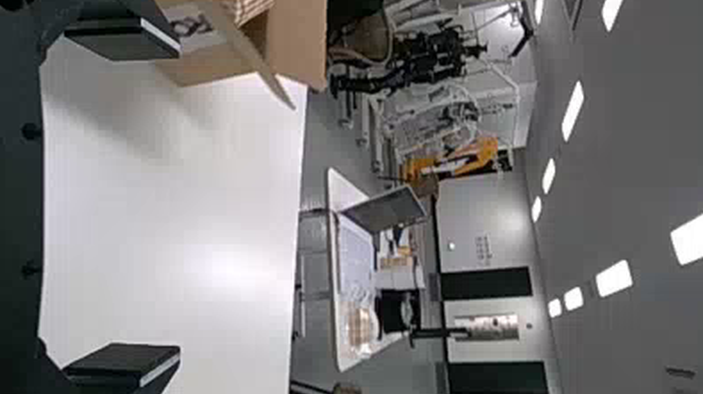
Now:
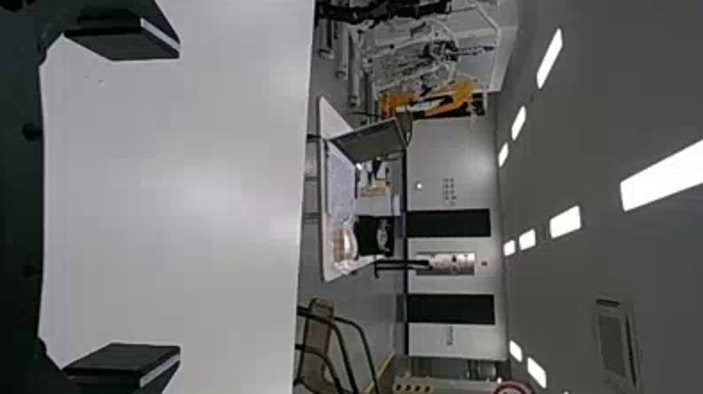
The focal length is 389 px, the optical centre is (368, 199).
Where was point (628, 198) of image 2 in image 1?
[683, 250]
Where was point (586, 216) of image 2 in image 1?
[637, 272]
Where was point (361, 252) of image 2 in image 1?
[384, 329]
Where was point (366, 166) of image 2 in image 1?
[386, 234]
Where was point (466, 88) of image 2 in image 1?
[490, 146]
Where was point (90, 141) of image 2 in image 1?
out of view
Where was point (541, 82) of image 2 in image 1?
[567, 135]
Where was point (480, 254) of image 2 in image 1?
[523, 315]
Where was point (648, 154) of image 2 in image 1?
[697, 201]
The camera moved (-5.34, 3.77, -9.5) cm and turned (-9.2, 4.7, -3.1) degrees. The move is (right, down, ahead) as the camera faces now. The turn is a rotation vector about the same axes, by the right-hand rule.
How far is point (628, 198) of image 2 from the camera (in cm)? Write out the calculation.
In image 1: (683, 250)
Lens distortion: small
With the camera's turn undone = (683, 250) rotated by (9.2, -4.7, 3.1) degrees = (629, 201)
Disparity in y = 201 - 198 = 3 px, too small to triangulate
Depth by eye ≈ 335.0 cm
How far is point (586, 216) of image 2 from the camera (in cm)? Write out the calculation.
In image 1: (637, 272)
Lens distortion: small
With the camera's turn undone = (637, 272) rotated by (9.2, -4.7, 3.1) degrees = (585, 219)
Disparity in y = 219 - 216 = 3 px, too small to triangulate
Depth by eye ≈ 446.8 cm
